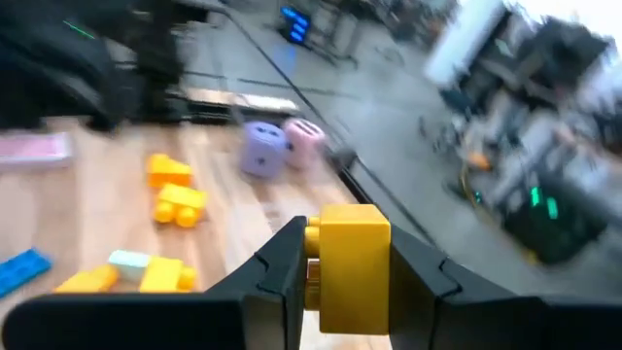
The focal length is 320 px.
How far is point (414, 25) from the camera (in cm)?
535.1
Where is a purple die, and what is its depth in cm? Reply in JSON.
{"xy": [264, 147], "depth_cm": 59.2}
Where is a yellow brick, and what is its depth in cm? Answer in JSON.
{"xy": [355, 227], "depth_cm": 8.7}
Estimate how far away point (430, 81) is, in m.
5.392
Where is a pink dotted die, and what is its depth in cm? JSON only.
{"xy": [305, 135], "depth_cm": 65.6}
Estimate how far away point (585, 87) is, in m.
2.690
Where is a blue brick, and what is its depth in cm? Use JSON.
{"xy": [26, 265], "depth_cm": 34.3}
